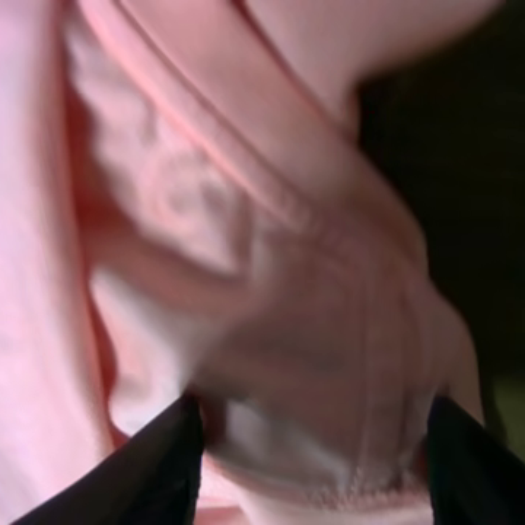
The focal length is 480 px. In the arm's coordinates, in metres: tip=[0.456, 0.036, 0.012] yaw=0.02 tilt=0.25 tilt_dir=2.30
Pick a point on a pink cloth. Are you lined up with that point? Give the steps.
Pink cloth: at (139, 239)
Going straight down, the gripper lands at: (317, 421)
Offset right in the image ≈ -0.043 m
Offset up in the image ≈ 0.035 m
Image right, in the arm's axes = (cos(yaw), sin(yaw)) = (cos(0.02), sin(0.02)) = (1.000, 0.020)
Image up, in the arm's axes = (-sin(yaw), cos(yaw)) = (-0.020, 1.000)
Move = offset right × image right + offset up × image up = -0.043 × (1.000, 0.020) + 0.035 × (-0.020, 1.000) = (-0.044, 0.034) m
New position = tip + move = (0.456, 0.036) + (-0.044, 0.034) = (0.412, 0.070) m
Distance to move = √((-0.044)² + 0.034²) = 0.056 m
Lined up (within 0.02 m)? 0.056 ≥ 0.02, so no
